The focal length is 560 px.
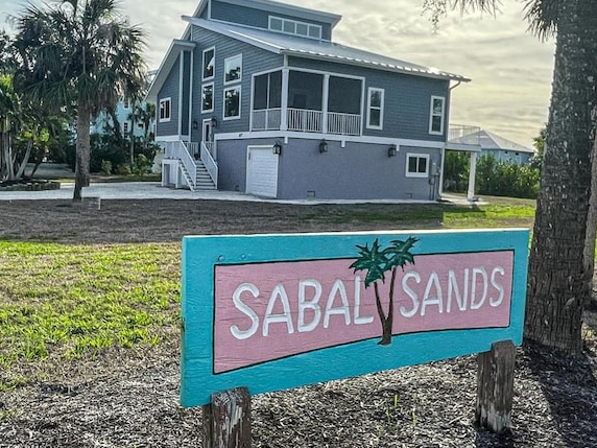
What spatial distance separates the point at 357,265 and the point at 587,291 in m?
4.33

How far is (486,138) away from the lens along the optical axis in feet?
184

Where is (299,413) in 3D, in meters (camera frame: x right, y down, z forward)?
(0.00, 0.99, 2.96)

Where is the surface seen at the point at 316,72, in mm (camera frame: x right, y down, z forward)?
(629, -5200, 19200)

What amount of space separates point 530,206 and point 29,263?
18905mm

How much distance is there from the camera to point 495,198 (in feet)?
84.3

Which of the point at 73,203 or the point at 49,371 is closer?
the point at 49,371

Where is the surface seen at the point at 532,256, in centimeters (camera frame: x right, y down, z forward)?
(168, 23, 401)

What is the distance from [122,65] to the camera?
63.5 feet

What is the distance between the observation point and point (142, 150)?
3958cm

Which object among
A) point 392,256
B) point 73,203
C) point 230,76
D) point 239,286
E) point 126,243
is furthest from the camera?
point 230,76

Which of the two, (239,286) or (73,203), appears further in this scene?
(73,203)

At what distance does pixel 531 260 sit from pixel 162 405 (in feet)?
8.88

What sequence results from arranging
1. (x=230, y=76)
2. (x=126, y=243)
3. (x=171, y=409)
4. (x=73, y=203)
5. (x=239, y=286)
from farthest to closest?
(x=230, y=76), (x=73, y=203), (x=126, y=243), (x=171, y=409), (x=239, y=286)

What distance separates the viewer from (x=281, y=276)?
7.01 feet

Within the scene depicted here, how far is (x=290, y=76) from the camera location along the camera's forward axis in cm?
2209

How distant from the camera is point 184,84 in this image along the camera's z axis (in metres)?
25.0

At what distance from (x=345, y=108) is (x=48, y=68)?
11.1 m

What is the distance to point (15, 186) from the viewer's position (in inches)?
793

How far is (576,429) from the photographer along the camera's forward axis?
2.87 meters

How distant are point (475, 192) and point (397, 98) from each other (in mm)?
10709

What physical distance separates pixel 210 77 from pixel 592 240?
66.1ft

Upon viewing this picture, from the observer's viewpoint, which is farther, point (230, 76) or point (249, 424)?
point (230, 76)
